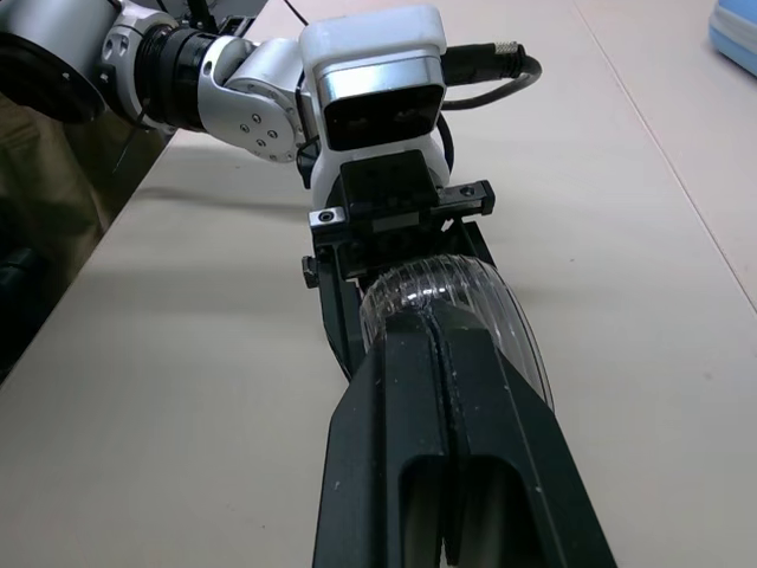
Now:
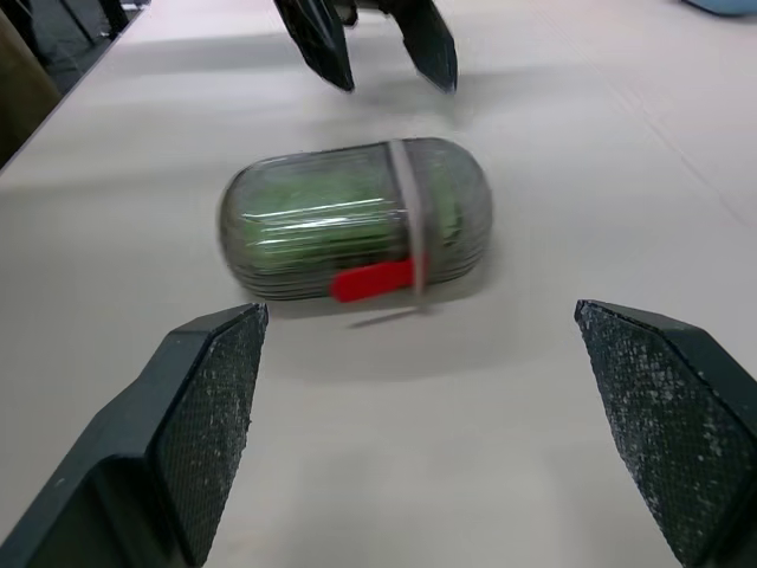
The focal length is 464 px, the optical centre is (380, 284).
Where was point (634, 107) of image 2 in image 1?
[726, 254]
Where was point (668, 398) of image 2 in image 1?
on the gripper
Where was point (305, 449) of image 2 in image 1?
out of view
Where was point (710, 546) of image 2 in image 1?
on the gripper
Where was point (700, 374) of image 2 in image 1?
on the gripper
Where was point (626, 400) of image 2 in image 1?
on the gripper
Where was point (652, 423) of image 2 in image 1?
on the gripper
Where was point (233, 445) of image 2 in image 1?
on the gripper
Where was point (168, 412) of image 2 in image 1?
on the gripper
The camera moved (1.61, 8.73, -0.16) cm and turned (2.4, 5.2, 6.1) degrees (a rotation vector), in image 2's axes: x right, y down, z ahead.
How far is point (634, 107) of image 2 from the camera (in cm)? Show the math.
Match in image 1: (726, 254)
Lens distortion: small
With the camera's turn undone = (726, 254) rotated by (-2.4, -5.2, -6.1) degrees = (660, 243)
Parallax in y = 243 - 107 = 136 px
Pixels from centre = 243 - 284 = -41 px
Depth = (focal length · move down - pixels from centre · move ahead) / parallax = (464 · 8.73 - (-41) · (-0.16)) / 136 = (4050.72 - 6.56) / 136 = 4044.16 / 136 = 29.7 cm
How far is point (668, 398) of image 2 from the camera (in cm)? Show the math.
Match in image 1: it moves with the camera, so can't triangulate
Depth by eye ≈ 7.1 cm
